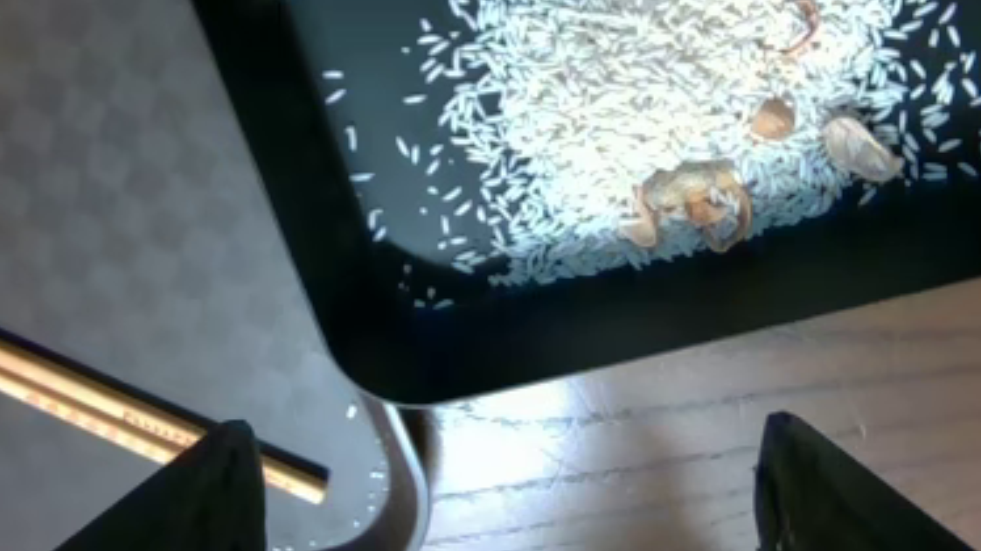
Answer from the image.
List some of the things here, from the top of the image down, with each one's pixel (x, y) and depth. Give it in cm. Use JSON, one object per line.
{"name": "brown nut", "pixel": [777, 119], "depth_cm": 24.0}
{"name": "brown nut", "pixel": [851, 145], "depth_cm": 24.8}

